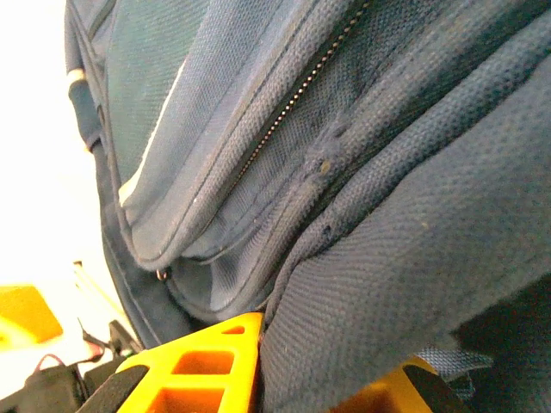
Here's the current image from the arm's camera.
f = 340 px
How far apart are the spot at (x=317, y=179) and the spot at (x=267, y=89) in real space, point to point? About 2.6 cm.
Is the spot at (x=432, y=143) out past 14 cm from the camera? (Y/N) N.
Say whether the spot at (x=267, y=89) sits closer to the lens than the spot at (x=63, y=157) does. (Y/N) Y.
